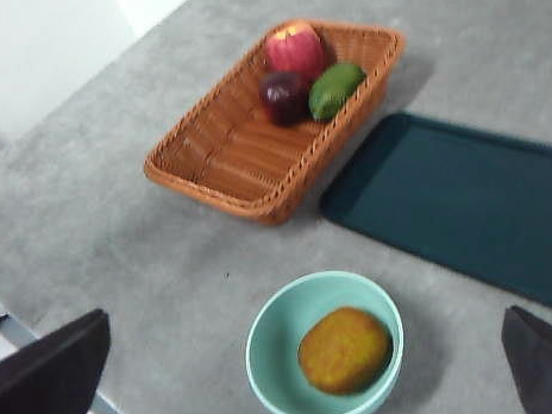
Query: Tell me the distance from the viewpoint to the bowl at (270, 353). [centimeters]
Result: 43.4 cm
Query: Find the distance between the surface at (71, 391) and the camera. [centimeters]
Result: 10.9 cm
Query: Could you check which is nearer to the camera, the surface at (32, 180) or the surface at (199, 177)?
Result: The surface at (199, 177)
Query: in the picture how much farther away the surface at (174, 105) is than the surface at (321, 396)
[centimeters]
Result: 33.4 cm
